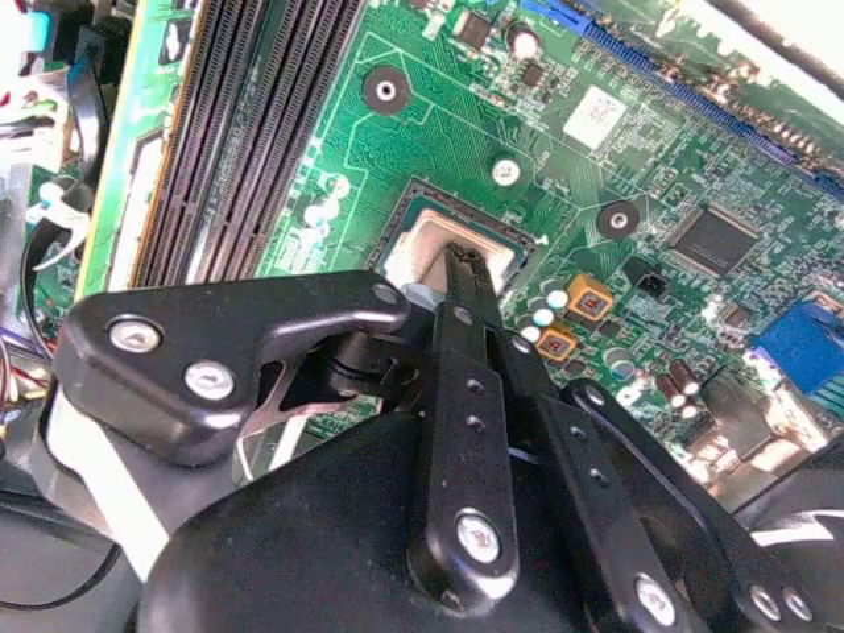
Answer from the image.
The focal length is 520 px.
Looking through the camera, the white printed label is about 134 millimetres away.
Measured across, the white printed label comes to 11 millimetres.
